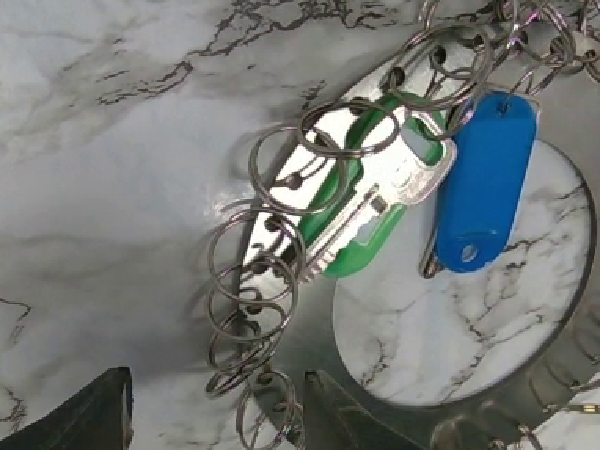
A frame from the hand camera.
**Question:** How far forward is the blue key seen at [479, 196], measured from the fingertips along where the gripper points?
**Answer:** Around 4.4cm to go.

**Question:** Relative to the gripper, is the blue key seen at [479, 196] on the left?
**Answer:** no

